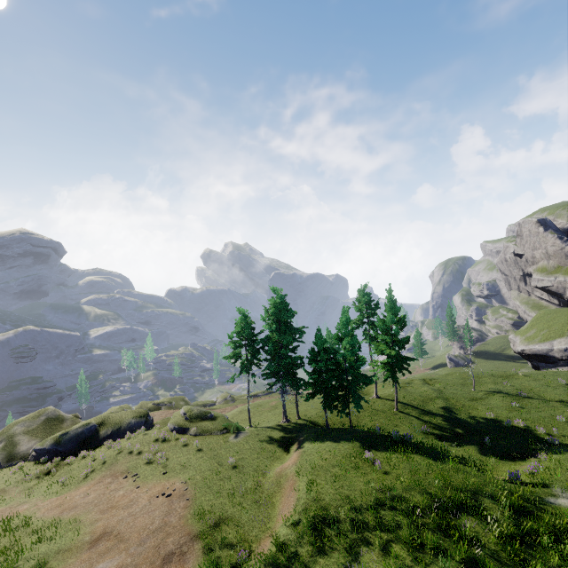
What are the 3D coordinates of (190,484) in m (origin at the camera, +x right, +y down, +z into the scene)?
(-6.67, 14.26, 20.23)

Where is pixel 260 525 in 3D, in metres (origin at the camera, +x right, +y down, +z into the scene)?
(-1.35, 13.86, 16.28)

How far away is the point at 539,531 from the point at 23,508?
33502 mm

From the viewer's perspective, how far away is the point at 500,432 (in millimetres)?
25359

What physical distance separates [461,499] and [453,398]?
20.2m

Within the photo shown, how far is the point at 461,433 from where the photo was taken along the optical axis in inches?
1025

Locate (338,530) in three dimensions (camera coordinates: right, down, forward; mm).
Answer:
(2623, 11836, 13648)

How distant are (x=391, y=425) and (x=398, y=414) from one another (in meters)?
2.45

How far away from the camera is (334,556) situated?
1245cm

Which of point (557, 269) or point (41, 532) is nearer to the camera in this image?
point (41, 532)

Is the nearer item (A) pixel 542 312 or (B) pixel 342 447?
(B) pixel 342 447

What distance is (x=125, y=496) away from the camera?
20.3 meters

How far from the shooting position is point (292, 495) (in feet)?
56.3

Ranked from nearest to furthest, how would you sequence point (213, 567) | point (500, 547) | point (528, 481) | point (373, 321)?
point (500, 547) < point (213, 567) < point (528, 481) < point (373, 321)

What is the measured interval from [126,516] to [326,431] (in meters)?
14.5

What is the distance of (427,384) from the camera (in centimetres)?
3734

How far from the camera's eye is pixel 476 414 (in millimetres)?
29312

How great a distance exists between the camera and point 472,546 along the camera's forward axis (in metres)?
12.2

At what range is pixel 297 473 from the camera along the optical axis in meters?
18.5

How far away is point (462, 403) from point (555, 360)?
27.0 meters

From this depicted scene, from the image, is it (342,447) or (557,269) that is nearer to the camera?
(342,447)

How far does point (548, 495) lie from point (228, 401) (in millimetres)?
56522

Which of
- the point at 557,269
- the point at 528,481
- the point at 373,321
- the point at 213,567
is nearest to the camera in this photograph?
the point at 213,567
